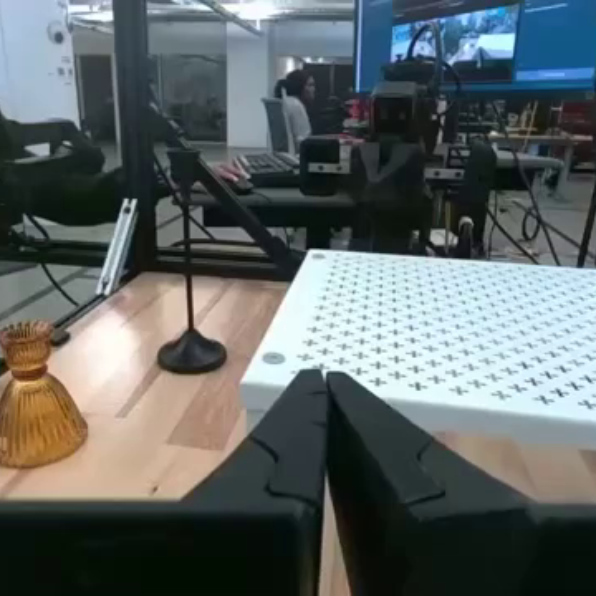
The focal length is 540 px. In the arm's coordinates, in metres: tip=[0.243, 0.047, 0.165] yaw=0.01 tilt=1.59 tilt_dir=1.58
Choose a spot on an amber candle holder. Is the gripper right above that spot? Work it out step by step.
Amber candle holder: at (38, 424)
Where the gripper would land: (311, 590)
Offset right in the picture ≈ -0.172 m
Offset up in the picture ≈ 0.229 m
Picture right, in the arm's axes = (cos(yaw), sin(yaw)) = (cos(0.01), sin(0.01)) = (1.000, 0.010)
Picture up, in the arm's axes = (-sin(yaw), cos(yaw)) = (-0.010, 1.000)
Move = offset right * picture right + offset up * picture up = -0.172 * (1.000, 0.010) + 0.229 * (-0.010, 1.000) = (-0.174, 0.227) m
Goal = tip + move = (0.243, 0.047) + (-0.174, 0.227) = (0.069, 0.274) m
Distance to move = sqrt((-0.174)^2 + 0.227^2) = 0.286 m
Lined up (within 0.02 m)? 0.286 >= 0.02, so no
